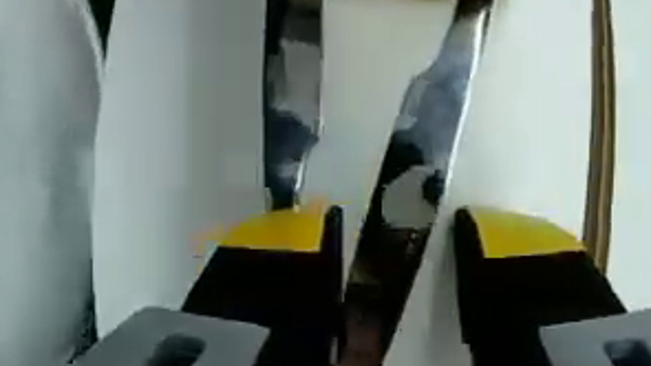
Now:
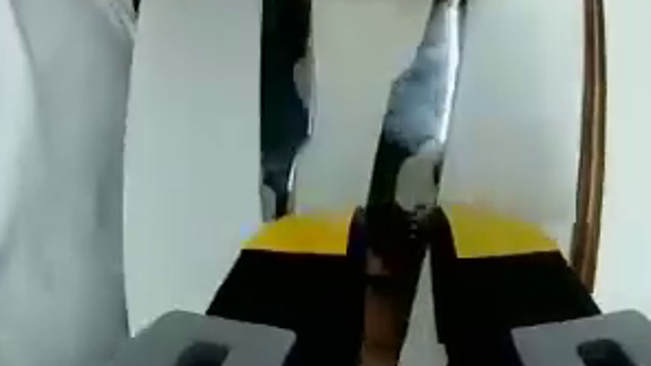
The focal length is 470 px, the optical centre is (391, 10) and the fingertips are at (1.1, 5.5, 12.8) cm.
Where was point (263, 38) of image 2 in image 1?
[265, 34]
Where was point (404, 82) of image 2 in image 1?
[422, 86]
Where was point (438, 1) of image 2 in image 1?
[461, 11]
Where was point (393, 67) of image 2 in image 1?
[409, 71]
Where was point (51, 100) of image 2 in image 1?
[3, 82]
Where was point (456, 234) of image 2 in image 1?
[483, 234]
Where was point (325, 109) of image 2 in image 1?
[333, 109]
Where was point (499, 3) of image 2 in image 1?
[516, 14]
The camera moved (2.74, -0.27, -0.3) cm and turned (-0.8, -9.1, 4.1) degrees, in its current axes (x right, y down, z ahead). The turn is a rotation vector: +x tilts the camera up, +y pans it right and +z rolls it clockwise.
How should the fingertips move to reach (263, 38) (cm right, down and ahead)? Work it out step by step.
In image 1: (265, 34)
Lens distortion: small
Without the rotation = (265, 34) rotated by (0.8, 9.1, -4.1) degrees = (344, 33)
Disparity in x = 344 - 263 = 81 px
Pixels from centre = 344 - 391 = -47 px
Depth = (focal length * move right - pixels from centre * move ahead) / disparity = (470 * 2.74 - (-47) * (-0.3)) / 81 = (1287.8 - 14.1) / 81 = 1273.7 / 81 = 15.7 cm
Right of the camera = (x - centre x) * depth / focal length = (263 - 391) * 15.7 / 470 = -4.3 cm
Down from the camera = (y - centre y) * depth / focal length = (38 - 10) * 15.7 / 470 = 0.9 cm
Offset = (right, down, depth) - fingertips = (-4.3, 0.9, 15.7) - (1.1, 5.5, 12.8) = (-5.4, -4.6, 2.9) cm
Between the fingers? no
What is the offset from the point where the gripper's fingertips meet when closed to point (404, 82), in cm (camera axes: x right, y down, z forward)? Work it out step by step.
In image 1: (422, 86)
Lens distortion: small
Without the rotation = (422, 86) rotated by (0.8, 9.1, -4.1) degrees = (504, 76)
Disparity in x = 504 - 404 = 100 px
Pixels from centre = 504 - 391 = 113 px
Depth = (focal length * move right - pixels from centre * move ahead) / disparity = (470 * 2.74 - 113 * (-0.3)) / 100 = (1287.8 - (-33.9)) / 100 = 1321.7 / 100 = 13.2 cm
Right of the camera = (x - centre x) * depth / focal length = (404 - 391) * 13.2 / 470 = 0.4 cm
Down from the camera = (y - centre y) * depth / focal length = (82 - 10) * 13.2 / 470 = 2.0 cm
Offset = (right, down, depth) - fingertips = (0.4, 2.0, 13.2) - (1.1, 5.5, 12.8) = (-0.7, -3.5, 0.4) cm
Between the fingers? no
